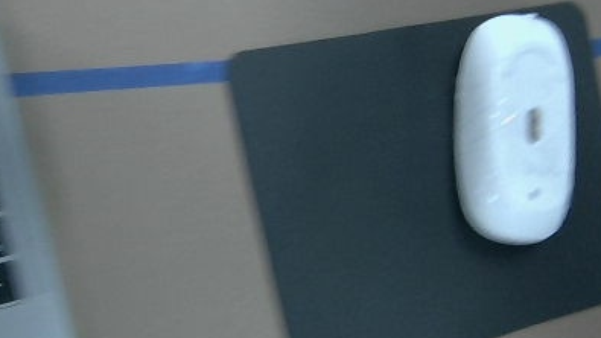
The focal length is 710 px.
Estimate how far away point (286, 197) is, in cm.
32.8
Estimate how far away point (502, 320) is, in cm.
35.9
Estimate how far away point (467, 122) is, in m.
0.342
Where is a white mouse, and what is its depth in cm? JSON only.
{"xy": [515, 81], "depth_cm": 33.3}
